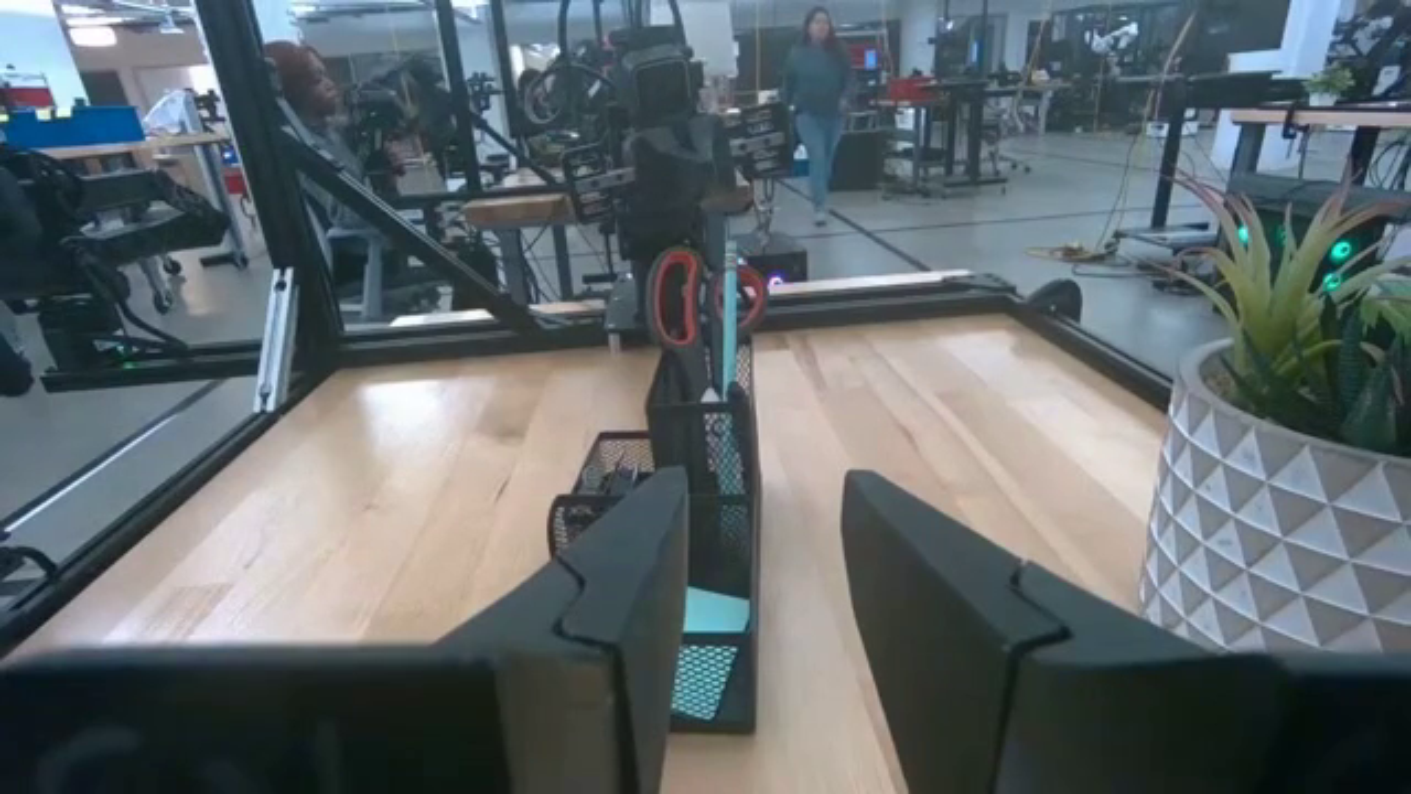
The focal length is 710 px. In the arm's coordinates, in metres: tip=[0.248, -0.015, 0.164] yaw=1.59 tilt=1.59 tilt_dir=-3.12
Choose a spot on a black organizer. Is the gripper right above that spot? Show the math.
Black organizer: pixel (717, 662)
Spot straight below the gripper: below the picture
Error right in the picture ≈ -0.015 m
Error up in the picture ≈ 0.153 m
Picture right, in the arm's axes = (cos(yaw), sin(yaw)) = (cos(1.59), sin(1.59)) = (-0.019, 1.000)
Picture up, in the arm's axes = (-sin(yaw), cos(yaw)) = (-1.000, -0.019)
Move = error right · picture right + error up · picture up = -0.015 · (-0.019, 1.000) + 0.153 · (-1.000, -0.019) = (-0.153, -0.018) m
New position = tip + move = (0.248, -0.015) + (-0.153, -0.018) = (0.095, -0.033) m
Length of the move = √((-0.153)² + (-0.018)²) = 0.154 m
Lined up (within 0.02 m)? 0.154 ≥ 0.02, so no
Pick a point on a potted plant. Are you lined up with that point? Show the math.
Potted plant: pixel (1275, 572)
Spot straight below the gripper: below the picture
Error right in the picture ≈ 0.177 m
Error up in the picture ≈ 0.109 m
Picture right, in the arm's axes = (cos(yaw), sin(yaw)) = (cos(1.59), sin(1.59)) = (-0.019, 1.000)
Picture up, in the arm's axes = (-sin(yaw), cos(yaw)) = (-1.000, -0.019)
Move = error right · picture right + error up · picture up = 0.177 · (-0.019, 1.000) + 0.109 · (-1.000, -0.019) = (-0.112, 0.175) m
New position = tip + move = (0.248, -0.015) + (-0.112, 0.175) = (0.136, 0.160) m
Length of the move = √((-0.112)² + 0.175²) = 0.208 m
Lined up (within 0.02 m)? 0.208 ≥ 0.02, so no
